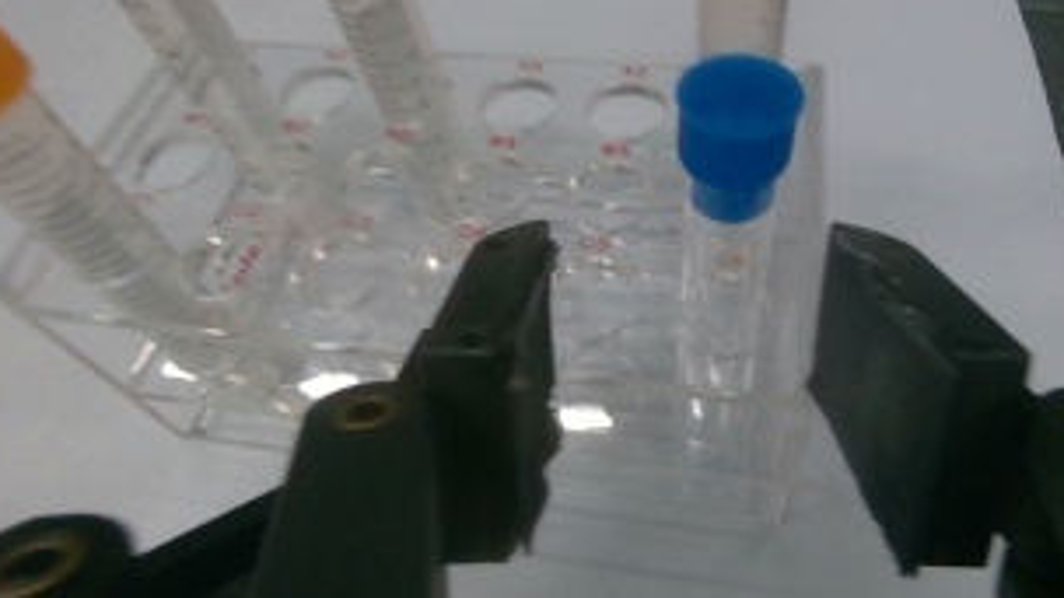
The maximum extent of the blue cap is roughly 2.3 cm.
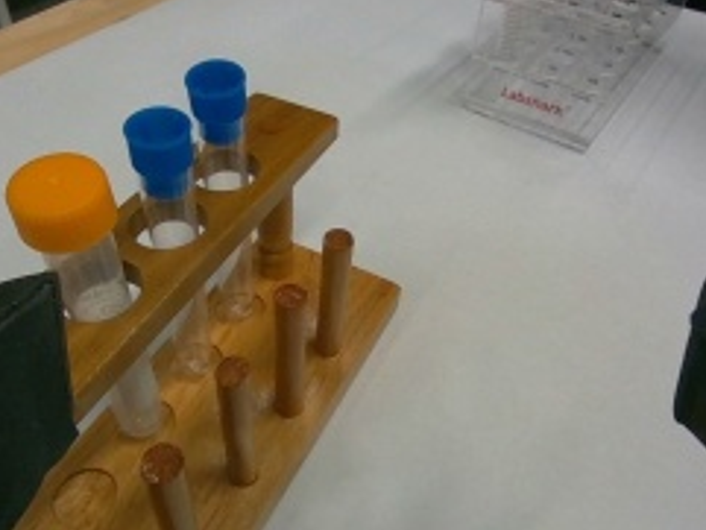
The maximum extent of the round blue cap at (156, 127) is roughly 2.2 cm.
